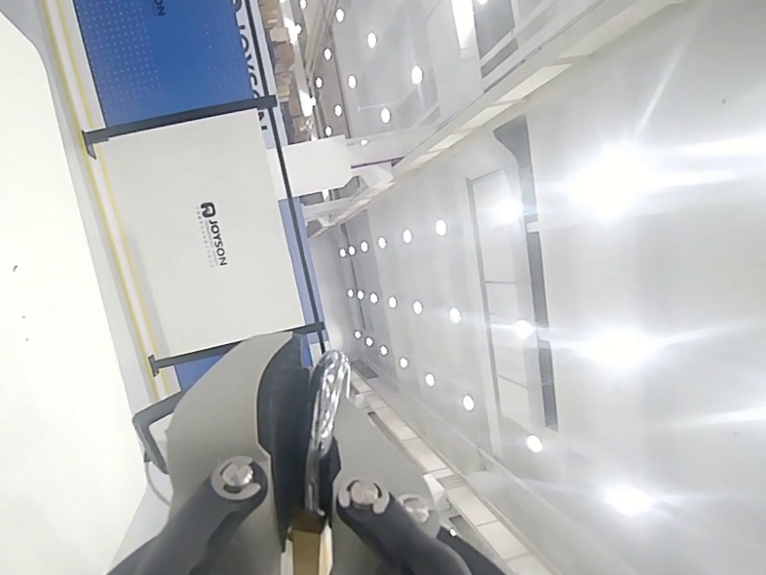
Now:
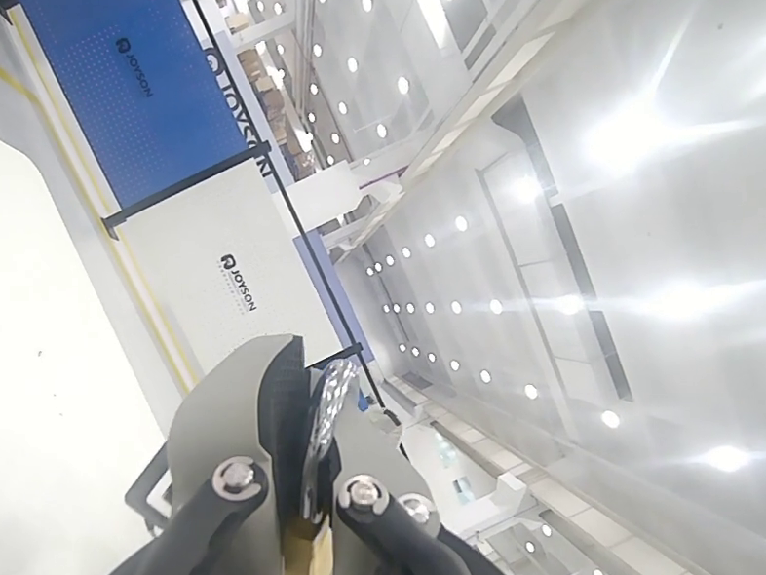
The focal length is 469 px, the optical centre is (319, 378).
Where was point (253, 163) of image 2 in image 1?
[255, 114]
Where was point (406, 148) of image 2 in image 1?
[405, 139]
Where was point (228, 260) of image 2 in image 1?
[208, 208]
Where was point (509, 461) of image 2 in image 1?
[433, 463]
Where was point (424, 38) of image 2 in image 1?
[448, 34]
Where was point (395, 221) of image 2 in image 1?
[377, 209]
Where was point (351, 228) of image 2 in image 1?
[333, 205]
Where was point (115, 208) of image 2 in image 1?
[99, 123]
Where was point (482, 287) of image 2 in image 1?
[446, 293]
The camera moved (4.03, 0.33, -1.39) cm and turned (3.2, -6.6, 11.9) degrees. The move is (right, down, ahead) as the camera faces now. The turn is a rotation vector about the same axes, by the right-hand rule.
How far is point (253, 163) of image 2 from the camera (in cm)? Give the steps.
Same point in image 1: (255, 114)
Lens distortion: small
Without the rotation = (255, 114) rotated by (-3.2, 6.6, -11.9) degrees = (262, 163)
Parallax in x = 262 - 253 = 9 px, too small to triangulate
Depth by eye ≈ 280.2 cm
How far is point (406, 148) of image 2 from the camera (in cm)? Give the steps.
Same point in image 1: (405, 139)
Lens distortion: small
Without the rotation = (405, 139) rotated by (-3.2, 6.6, -11.9) degrees = (410, 148)
Parallax in x = 410 - 406 = 4 px, too small to triangulate
Depth by eye ≈ 602.0 cm
